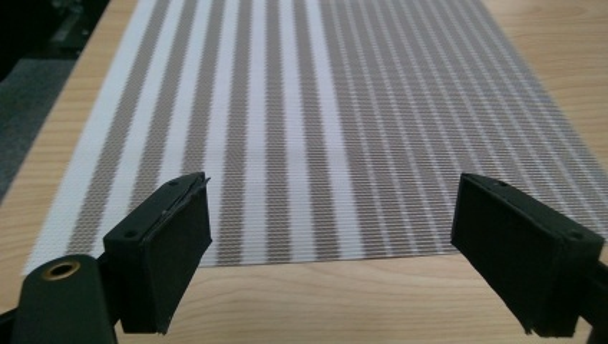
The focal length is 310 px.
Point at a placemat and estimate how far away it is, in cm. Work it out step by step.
Location: (331, 102)
Endpoints: (82, 134), (568, 124)
Size in the image = √((568 - 82)² + (134 - 124)²) = 486 px
Actual size ≈ 29.8 cm
Distance = focal length · actual size / size in the image = 310 · 29.8 / 486 = 19.0 cm
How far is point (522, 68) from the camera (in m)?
0.23
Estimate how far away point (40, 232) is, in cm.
14.4
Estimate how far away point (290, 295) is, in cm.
13.3
